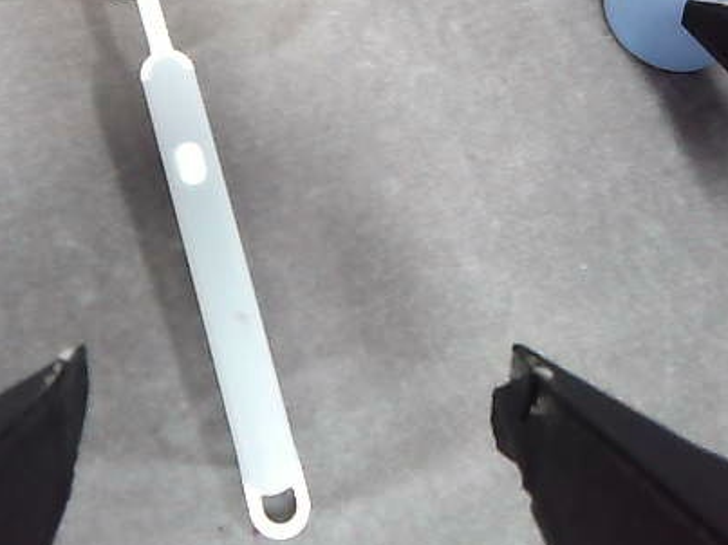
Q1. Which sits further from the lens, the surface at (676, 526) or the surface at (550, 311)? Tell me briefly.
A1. The surface at (550, 311) is the more distant one.

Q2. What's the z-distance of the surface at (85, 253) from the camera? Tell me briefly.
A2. That's 27.6 centimeters.

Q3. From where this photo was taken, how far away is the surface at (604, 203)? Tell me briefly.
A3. About 31.9 centimeters.

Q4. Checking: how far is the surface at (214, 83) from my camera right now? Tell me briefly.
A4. 30.2 centimeters.

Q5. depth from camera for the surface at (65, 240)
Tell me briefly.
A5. The depth is 27.5 centimeters.

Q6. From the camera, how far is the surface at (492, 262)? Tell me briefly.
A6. Somewhere near 30.3 centimeters.

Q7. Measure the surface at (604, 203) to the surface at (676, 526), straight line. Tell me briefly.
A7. My estimate is 24.2 centimeters.

